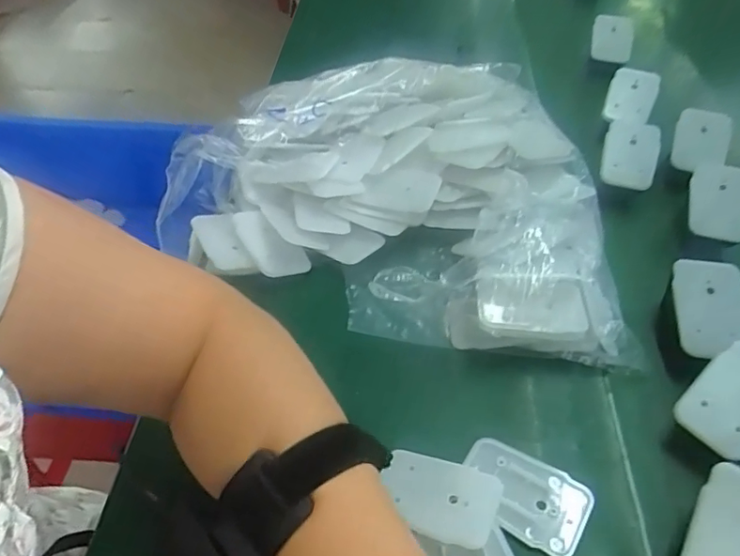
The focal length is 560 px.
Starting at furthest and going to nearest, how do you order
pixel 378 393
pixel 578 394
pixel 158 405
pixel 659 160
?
pixel 659 160
pixel 378 393
pixel 578 394
pixel 158 405

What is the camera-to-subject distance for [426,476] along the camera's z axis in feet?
1.022

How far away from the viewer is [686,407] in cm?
31.9

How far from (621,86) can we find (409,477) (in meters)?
0.424

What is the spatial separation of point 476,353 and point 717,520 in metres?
0.156

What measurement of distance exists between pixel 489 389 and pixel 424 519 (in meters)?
0.103

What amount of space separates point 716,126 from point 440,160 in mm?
235

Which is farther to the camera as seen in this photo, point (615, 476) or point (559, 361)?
point (559, 361)

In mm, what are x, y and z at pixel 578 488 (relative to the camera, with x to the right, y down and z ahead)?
(114, 116, 307)

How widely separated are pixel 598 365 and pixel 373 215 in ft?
0.637

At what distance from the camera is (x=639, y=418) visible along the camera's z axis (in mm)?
361

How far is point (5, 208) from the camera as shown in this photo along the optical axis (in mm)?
197

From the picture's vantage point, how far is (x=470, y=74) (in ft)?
1.666

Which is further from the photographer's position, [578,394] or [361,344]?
[361,344]

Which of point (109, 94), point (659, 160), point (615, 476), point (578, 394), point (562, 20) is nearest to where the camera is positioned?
point (615, 476)

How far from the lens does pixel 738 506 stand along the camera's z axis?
27.2cm

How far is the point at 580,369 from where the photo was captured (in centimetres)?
35.6

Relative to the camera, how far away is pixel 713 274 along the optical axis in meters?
0.364

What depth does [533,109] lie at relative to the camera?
47.0 centimetres

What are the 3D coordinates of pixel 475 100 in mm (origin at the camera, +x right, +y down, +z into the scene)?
(91, -153, 481)

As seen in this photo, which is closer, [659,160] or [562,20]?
[659,160]

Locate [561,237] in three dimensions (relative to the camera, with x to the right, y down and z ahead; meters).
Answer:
(0.139, -0.030, 0.405)

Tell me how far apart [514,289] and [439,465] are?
12.3 centimetres
